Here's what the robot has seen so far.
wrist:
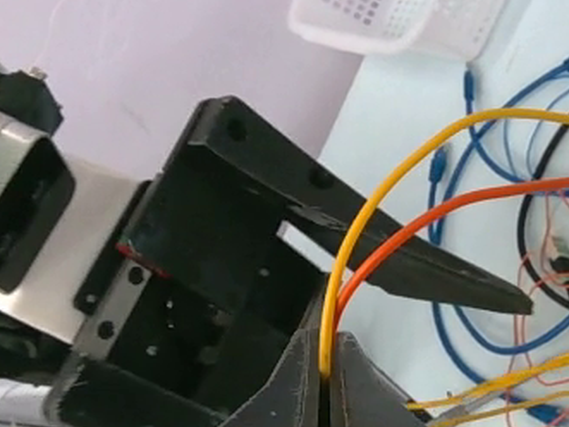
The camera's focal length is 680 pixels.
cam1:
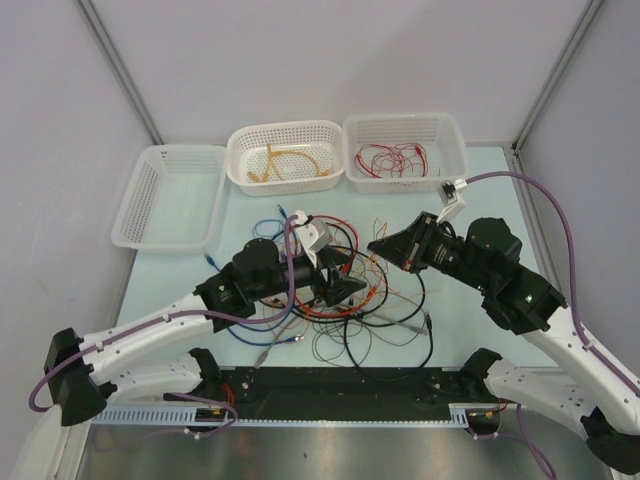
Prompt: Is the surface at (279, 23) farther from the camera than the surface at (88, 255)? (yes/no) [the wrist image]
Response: Yes

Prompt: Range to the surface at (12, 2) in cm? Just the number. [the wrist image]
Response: 70.7

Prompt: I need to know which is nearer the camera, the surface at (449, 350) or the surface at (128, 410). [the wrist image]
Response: surface at (128, 410)

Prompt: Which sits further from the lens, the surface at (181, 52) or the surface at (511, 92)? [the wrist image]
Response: surface at (181, 52)

